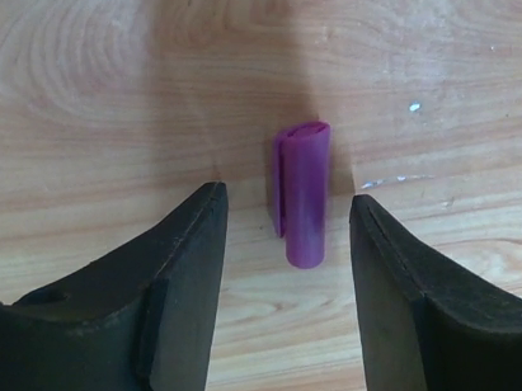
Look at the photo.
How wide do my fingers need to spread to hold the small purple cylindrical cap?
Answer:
1.4 cm
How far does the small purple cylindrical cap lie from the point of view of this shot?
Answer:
14.0 cm
